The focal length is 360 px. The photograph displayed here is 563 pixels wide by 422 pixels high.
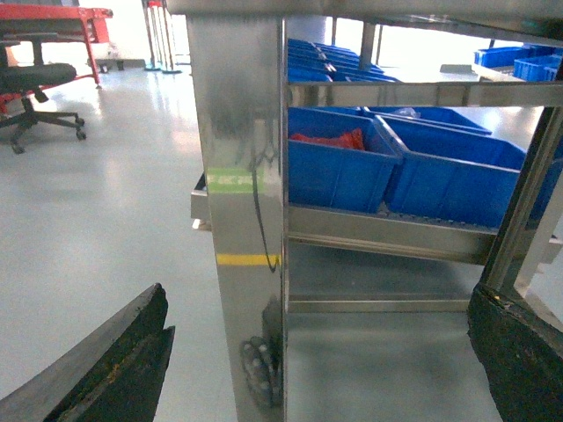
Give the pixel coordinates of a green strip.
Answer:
(233, 182)

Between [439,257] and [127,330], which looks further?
[439,257]

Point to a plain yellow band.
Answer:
[247,258]

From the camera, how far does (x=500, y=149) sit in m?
1.169

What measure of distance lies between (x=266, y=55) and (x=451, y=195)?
88.9cm

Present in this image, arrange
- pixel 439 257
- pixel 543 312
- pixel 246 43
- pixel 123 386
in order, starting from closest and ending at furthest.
pixel 123 386, pixel 246 43, pixel 543 312, pixel 439 257

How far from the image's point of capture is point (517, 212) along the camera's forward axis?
0.809 meters

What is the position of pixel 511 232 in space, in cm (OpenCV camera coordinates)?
(53.4, 3.3, 83.0)

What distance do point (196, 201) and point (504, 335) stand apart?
0.809 meters

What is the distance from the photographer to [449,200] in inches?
36.44

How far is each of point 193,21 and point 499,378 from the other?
16.8 cm

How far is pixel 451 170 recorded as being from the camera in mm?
876

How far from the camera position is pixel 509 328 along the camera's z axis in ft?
0.271

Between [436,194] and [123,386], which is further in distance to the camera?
[436,194]

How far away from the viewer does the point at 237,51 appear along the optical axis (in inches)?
5.61

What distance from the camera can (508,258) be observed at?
2.768 ft

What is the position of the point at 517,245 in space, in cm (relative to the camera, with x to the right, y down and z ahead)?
(53.8, 6.3, 81.4)

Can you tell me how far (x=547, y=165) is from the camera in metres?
0.728

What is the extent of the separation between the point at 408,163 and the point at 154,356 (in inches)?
33.75
